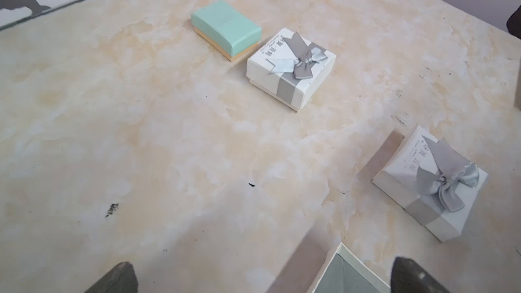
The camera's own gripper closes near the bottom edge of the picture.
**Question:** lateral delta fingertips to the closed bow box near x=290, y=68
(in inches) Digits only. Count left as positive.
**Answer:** -1.2

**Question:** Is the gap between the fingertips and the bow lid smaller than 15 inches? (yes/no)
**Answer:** Yes

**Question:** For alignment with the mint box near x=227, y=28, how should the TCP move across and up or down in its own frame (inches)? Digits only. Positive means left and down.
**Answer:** (+1.7, -1.6)

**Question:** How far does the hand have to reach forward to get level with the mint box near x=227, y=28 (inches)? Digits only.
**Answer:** 11.2

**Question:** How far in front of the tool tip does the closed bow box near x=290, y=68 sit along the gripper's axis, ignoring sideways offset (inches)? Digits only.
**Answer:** 8.7

